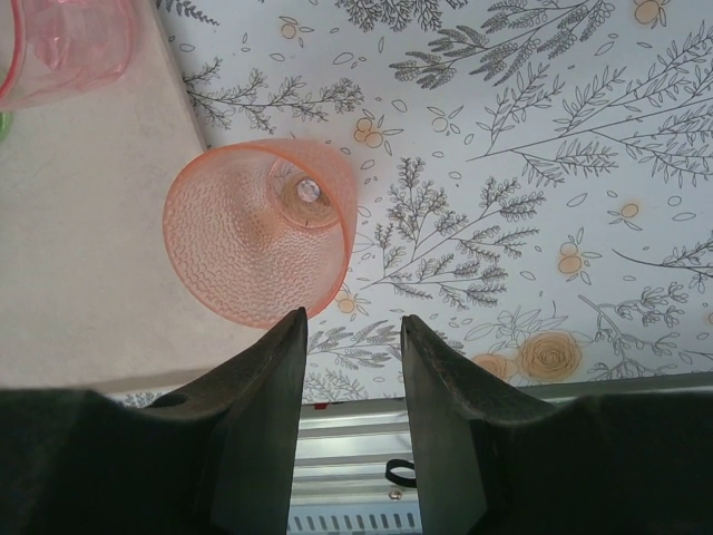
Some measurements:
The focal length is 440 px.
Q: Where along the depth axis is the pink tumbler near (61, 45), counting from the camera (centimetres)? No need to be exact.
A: About 19cm.
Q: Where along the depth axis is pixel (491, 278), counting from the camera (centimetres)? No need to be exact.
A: About 27cm.
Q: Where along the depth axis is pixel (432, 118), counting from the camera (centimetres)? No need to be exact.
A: About 24cm.
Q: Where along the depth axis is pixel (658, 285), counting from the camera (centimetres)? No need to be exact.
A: About 26cm.
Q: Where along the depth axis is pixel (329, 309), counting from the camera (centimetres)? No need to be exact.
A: About 29cm.
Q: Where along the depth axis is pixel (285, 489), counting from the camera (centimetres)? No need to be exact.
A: About 11cm.
